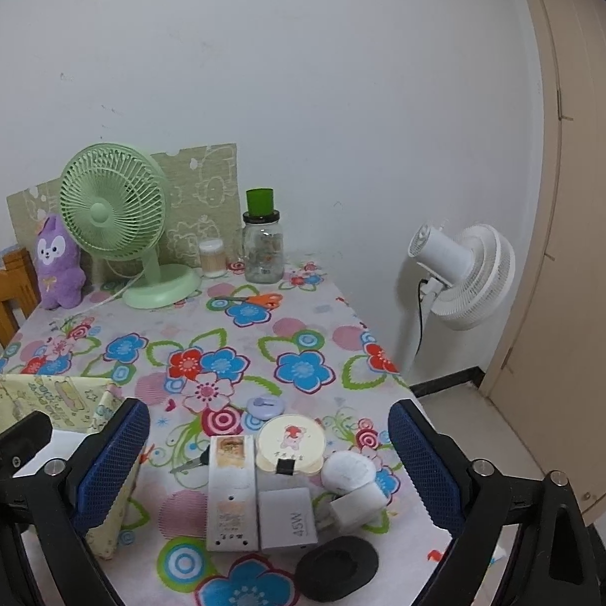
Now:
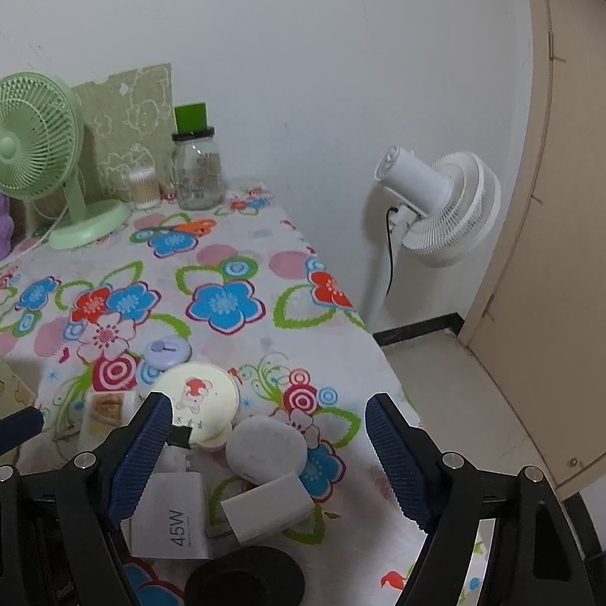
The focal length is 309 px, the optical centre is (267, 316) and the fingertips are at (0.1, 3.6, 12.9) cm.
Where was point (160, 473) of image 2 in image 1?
[278, 490]
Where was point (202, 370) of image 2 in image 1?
[296, 420]
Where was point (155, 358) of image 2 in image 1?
[256, 410]
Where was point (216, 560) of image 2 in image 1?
[320, 546]
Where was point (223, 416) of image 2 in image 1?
[317, 452]
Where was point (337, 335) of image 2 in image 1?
[389, 394]
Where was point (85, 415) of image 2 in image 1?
[212, 453]
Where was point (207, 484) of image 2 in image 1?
[311, 496]
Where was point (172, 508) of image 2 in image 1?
[292, 511]
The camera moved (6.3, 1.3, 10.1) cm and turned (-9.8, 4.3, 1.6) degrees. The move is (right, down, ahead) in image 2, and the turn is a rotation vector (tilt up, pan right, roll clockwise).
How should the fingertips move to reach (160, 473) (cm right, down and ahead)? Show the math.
Same point in image 1: (278, 490)
Lens distortion: too large to triangulate
Estimated depth ≈ 16.8 cm
Right of the camera ≈ -6.8 cm
Down from the camera ≈ 9.9 cm
From the fingertips = (right, down, depth) − fingertips = (-6.8, 9.9, 16.8) − (0.1, 3.6, 12.9) = (-6.9, 6.3, 3.9) cm
Would closing now pinch that exact spot? no
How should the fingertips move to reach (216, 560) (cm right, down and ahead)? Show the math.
Same point in image 1: (320, 546)
Lens distortion: noticeable, but triangulation still works here
With the camera's turn undone = (320, 546) rotated by (9.8, -4.3, -1.6) degrees = (297, 470)
Parallax in y = 470 − 560 = -90 px
Pixels from centre = 470 − 316 = 154 px
Depth = (focal length × move down − pixels from centre × move ahead) / parallax = (309 × 1.3 − 154 × 10.1) / (-90) = (401.7 − 1555.4) / (-90) = -1153.7 / (-90) = 12.8 cm
Right of the camera ≈ -2.8 cm
Down from the camera ≈ 13.4 cm
From the fingertips = (right, down, depth) − fingertips = (-2.8, 13.4, 12.8) − (0.1, 3.6, 12.9) = (-2.9, 9.8, -0.1) cm
Would closing now pinch that exact spot? no
